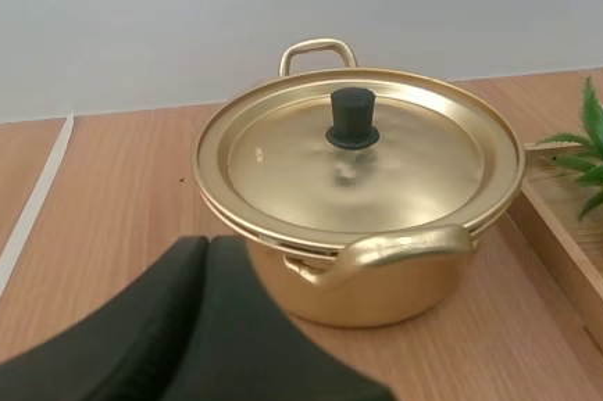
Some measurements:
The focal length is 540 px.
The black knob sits 0.274 m from the camera.
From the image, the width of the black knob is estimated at 0.021 m.
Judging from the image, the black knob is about 0.032 m long.
